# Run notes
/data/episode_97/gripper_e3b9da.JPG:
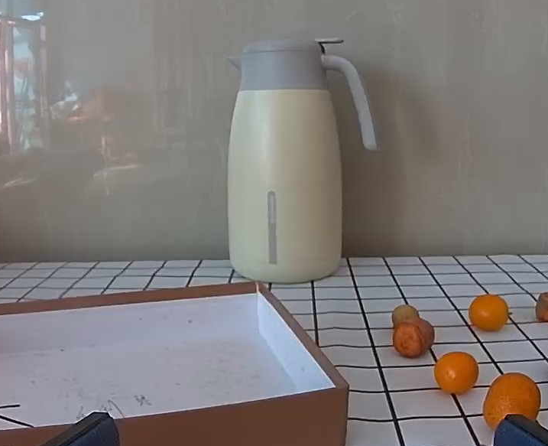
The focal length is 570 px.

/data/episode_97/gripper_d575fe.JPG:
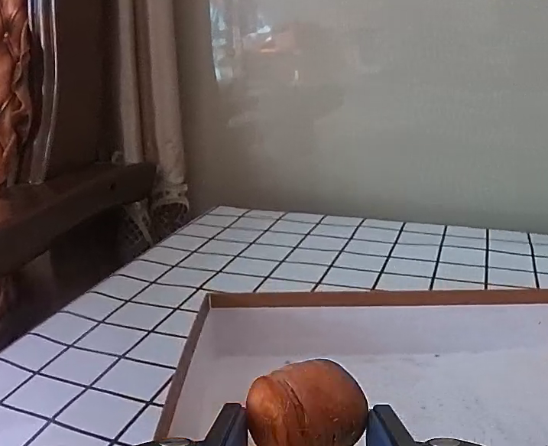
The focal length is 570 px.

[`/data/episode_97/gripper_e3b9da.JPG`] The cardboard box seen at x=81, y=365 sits 17 inches from the camera.
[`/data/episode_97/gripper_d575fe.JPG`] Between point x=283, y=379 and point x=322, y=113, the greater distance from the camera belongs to point x=322, y=113.
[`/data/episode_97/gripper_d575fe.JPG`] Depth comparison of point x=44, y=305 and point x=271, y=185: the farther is point x=271, y=185.
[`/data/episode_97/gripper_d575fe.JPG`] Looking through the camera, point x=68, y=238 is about 23 inches away.
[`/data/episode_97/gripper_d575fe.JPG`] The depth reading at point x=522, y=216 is 25 inches.
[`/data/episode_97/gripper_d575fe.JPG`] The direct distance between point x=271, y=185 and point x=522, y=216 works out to 12 inches.
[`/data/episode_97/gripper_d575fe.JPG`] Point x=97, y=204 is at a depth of 23 inches.
